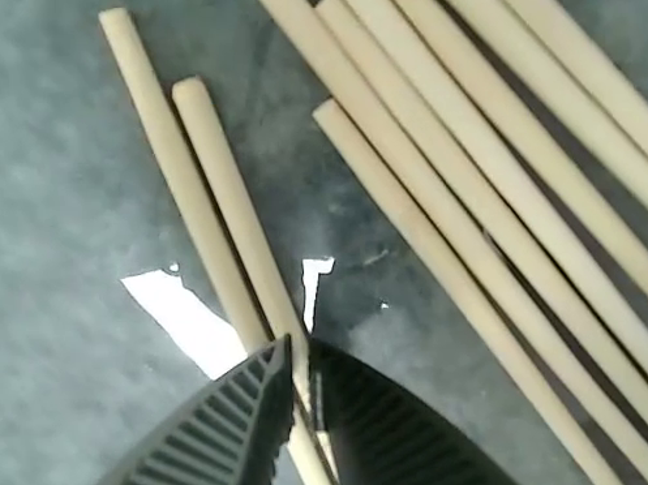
I'm wondering how far the point at (408, 217) is from the point at (510, 237). Report lengths in cm.
Answer:
About 2.0 centimeters
I'd like the distance from the camera to the point at (373, 67). Report lengths in cm.
Answer:
About 9.7 centimeters
How far away from the viewer does the point at (646, 132) sit (cm)?
Answer:
About 10.3 centimeters
How much is the distance from the point at (646, 132) to the point at (348, 327) (cm)?
Answer:
About 6.7 centimeters
Looking at this photo, what's the depth of the point at (204, 437) (cm)?
Answer:
About 9.6 centimeters
what depth is the point at (408, 217) at
Report lengths in cm.
Answer:
About 11.0 centimeters
In this picture, how far from the camera is the point at (342, 374) (cm)?
Answer:
About 11.2 centimeters
Say how far the point at (342, 374) is from the point at (373, 67). Report lengths in cm.
Answer:
About 5.6 centimeters
